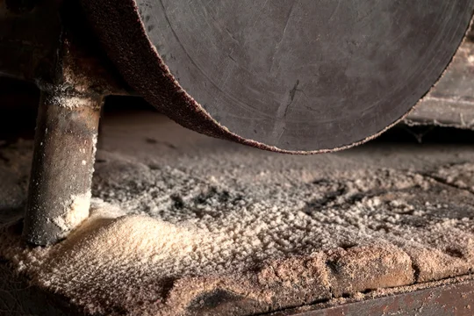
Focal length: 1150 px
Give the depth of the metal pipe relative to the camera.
63.4 centimetres
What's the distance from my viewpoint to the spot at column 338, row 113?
62.8 centimetres
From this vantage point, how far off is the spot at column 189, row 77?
57.3 centimetres
